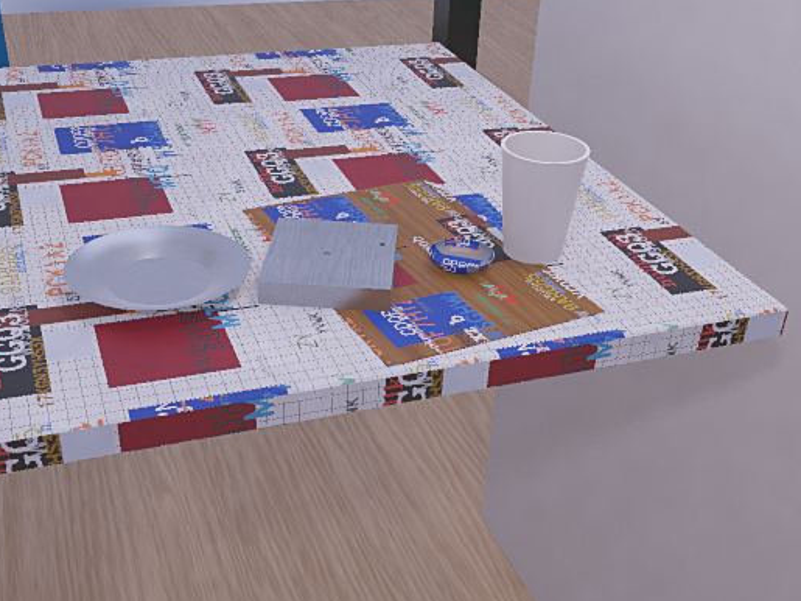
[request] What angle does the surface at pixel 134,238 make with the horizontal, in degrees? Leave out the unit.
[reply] 23
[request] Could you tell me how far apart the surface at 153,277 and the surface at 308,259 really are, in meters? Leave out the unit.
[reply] 0.13
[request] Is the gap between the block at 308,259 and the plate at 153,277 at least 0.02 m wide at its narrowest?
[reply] No.
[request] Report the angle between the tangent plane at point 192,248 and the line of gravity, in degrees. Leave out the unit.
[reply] 64
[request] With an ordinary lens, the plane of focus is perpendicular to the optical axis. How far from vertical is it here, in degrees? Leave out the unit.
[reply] 29
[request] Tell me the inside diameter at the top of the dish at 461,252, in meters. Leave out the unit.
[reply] 0.06
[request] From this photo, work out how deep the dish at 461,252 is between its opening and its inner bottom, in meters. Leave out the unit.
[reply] 0.01
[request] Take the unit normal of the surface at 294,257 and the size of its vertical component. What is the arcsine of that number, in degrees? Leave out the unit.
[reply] 90
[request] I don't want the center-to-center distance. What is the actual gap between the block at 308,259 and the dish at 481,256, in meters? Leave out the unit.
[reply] 0.03
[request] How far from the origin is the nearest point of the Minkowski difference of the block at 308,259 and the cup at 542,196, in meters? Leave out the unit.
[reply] 0.09
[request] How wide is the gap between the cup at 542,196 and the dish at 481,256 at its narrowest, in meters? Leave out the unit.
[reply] 0.02
